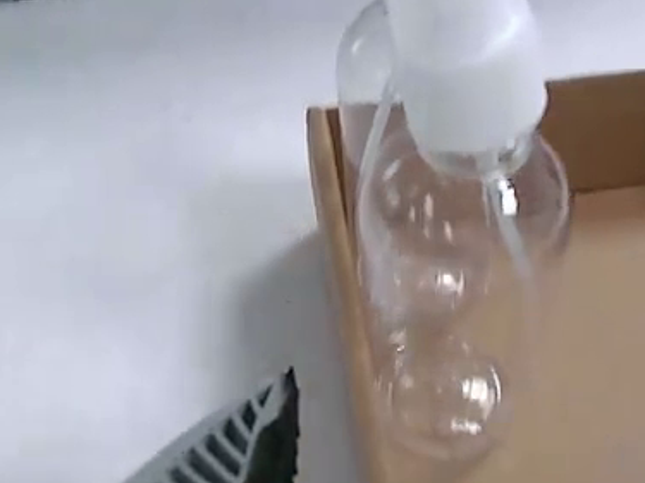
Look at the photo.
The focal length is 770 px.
Measured from the camera, pixel (83, 86) is 331mm away.
The depth of pixel (210, 57) is 339mm.
The range from the camera to pixel (470, 473) is 211mm.
In camera coordinates, pixel (337, 200) has a depth of 215mm.
In this image, the depth of pixel (153, 26) is roughly 355mm.
Pixel (269, 112) sits 314mm from the camera.
The camera is separated from pixel (300, 162) by 294mm.
